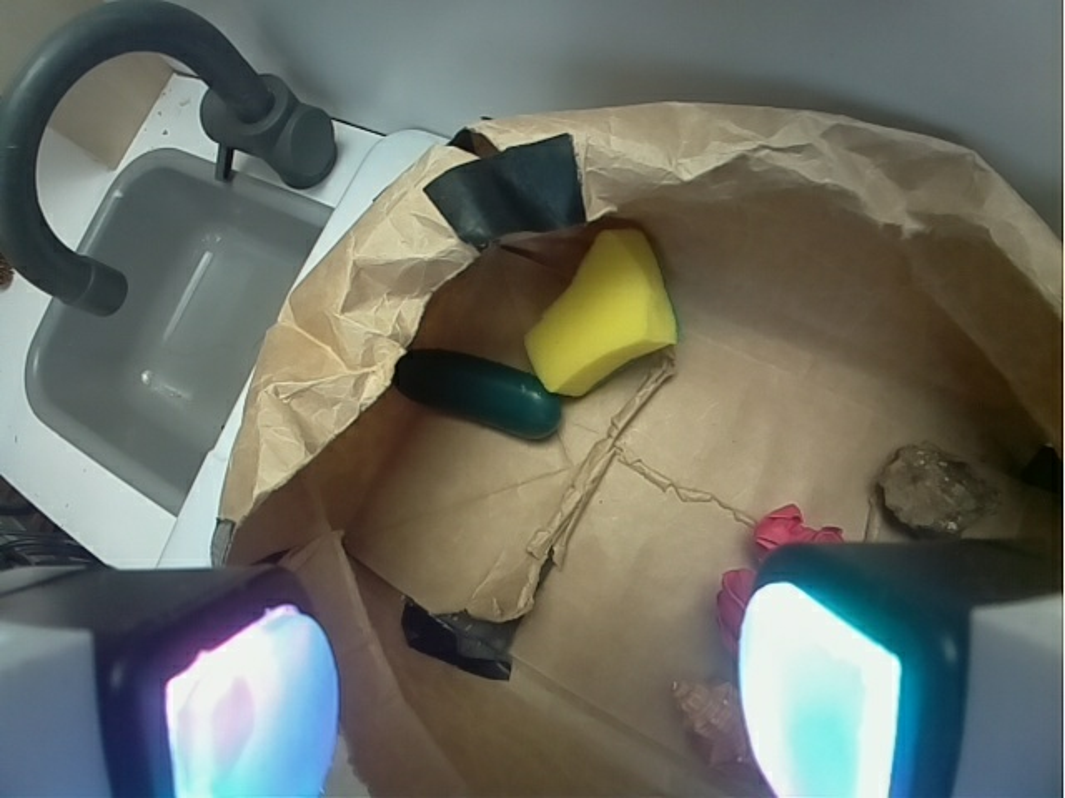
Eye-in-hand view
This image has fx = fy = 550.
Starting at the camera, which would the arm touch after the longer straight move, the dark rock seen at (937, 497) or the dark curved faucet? The dark curved faucet.
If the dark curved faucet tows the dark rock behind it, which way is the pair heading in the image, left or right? Left.
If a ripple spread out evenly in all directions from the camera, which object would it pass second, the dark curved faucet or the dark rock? The dark curved faucet.
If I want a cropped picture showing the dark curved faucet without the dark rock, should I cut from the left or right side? Right.
